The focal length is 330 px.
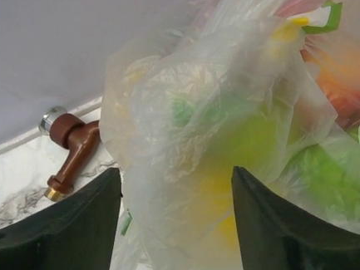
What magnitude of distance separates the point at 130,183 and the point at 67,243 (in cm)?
10.9

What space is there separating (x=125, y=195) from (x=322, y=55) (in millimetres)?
151

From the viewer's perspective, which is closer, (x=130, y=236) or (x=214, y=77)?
(x=214, y=77)

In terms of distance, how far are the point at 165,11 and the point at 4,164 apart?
286mm

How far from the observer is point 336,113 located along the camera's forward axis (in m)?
0.221

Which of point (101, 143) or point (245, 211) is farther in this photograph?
point (101, 143)

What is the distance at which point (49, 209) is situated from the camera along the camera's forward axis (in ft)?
0.324

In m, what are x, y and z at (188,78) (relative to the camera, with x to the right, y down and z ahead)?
(0.005, -0.031, 0.181)

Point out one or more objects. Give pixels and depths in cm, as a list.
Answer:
- plastic bag (253,98): 18.1 cm

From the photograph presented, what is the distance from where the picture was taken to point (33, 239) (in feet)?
0.244

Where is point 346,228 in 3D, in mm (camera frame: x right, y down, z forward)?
(111, 62, 214)

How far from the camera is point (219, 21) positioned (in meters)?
0.176

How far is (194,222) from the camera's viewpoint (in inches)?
7.42

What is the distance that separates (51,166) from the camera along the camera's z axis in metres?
0.394

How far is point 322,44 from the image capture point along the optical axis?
0.195 metres

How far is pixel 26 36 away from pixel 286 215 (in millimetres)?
274

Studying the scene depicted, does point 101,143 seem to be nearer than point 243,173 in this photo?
No

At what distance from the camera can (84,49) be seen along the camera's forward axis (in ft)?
1.043
